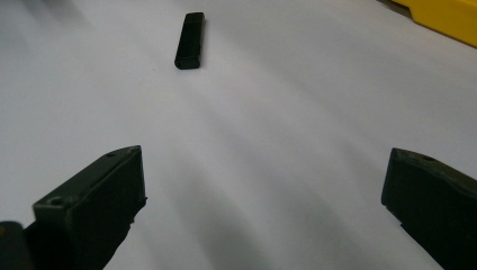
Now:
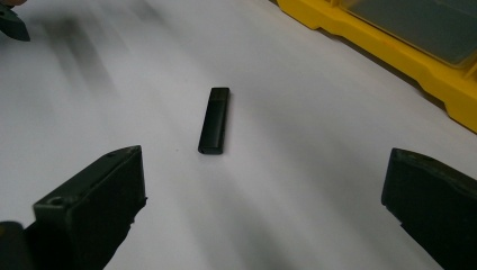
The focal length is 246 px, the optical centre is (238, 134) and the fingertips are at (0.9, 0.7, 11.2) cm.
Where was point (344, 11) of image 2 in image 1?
out of view
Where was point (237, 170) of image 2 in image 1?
[216, 79]
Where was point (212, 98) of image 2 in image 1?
[187, 21]
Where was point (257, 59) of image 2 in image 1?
out of view
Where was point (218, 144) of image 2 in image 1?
[196, 54]
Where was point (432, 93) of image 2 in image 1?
[397, 1]
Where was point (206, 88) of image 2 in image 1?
[180, 17]
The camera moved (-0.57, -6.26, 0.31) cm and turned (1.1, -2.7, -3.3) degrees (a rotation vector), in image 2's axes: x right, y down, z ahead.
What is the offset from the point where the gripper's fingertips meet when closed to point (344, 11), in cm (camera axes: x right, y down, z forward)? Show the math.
In image 1: out of view, so can't triangulate
Depth by eye ≈ 22.4 cm
Right of the camera ≈ 9.8 cm
Down from the camera ≈ -11.3 cm
From the fingertips = (right, down, depth) - fingertips = (9.8, -11.3, 22.4) - (0.9, 0.7, 11.2) = (8.9, -12.0, 11.2) cm
Would the fingertips close on that exact spot? no
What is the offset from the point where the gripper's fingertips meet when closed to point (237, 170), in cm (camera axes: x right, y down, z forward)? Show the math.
In image 1: (216, 79)
Lens distortion: small
With the camera's turn undone = (216, 79) rotated by (-1.1, 2.7, 3.3) degrees = (231, 83)
Shift in y = 83 - 170 = -87 px
Pixels from centre = 83 - 134 = -51 px
Depth = (focal length × move down - pixels from centre × move ahead) / shift = (246 × (-6.26) - (-51) × 0.31) / (-87) = (-1539.96 - (-15.81)) / (-87) = -1524.15 / (-87) = 17.5 cm
Right of the camera = (x - centre x) × depth / focal length = (237 - 238) × 17.5 / 246 = -0.1 cm
Down from the camera = (y - centre y) × depth / focal length = (170 - 134) × 17.5 / 246 = 2.6 cm
From the fingertips = (right, down, depth) - fingertips = (-0.1, 2.6, 17.5) - (0.9, 0.7, 11.2) = (-1.0, 1.9, 6.3) cm
Would the fingertips close on that exact spot? no
